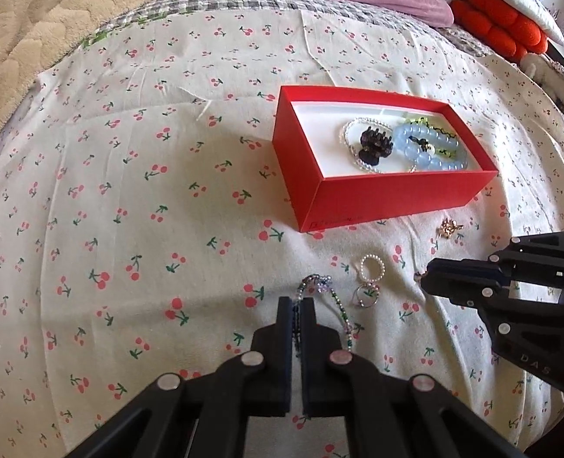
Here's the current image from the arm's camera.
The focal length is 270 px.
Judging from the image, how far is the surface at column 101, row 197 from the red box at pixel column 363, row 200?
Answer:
About 0.193 meters, straight-line.
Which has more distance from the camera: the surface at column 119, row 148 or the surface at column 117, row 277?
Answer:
My answer is the surface at column 119, row 148.
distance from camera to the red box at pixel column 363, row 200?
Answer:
0.163 meters from the camera.
